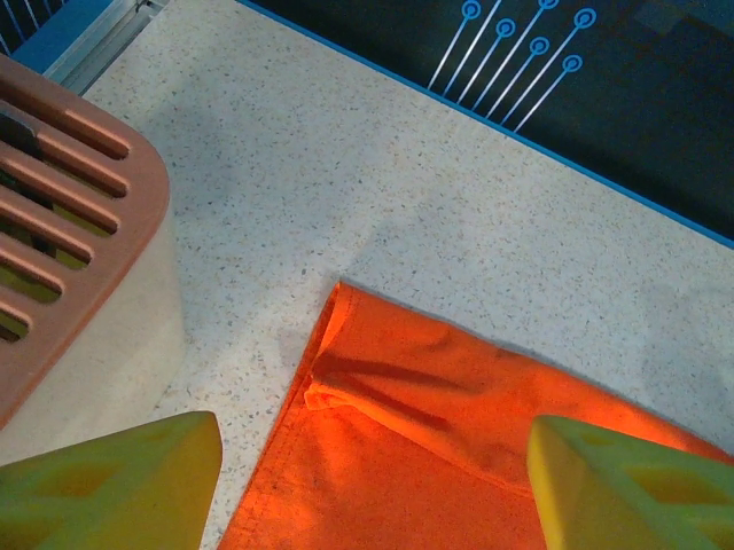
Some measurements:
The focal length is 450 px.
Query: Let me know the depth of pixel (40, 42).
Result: Approximately 37.1 cm.
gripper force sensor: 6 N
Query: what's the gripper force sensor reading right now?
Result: 6 newtons
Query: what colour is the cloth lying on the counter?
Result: the cloth is bright orange.
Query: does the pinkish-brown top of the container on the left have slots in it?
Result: yes, it has a row of long slots in it.
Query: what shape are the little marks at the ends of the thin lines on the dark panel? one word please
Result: circular
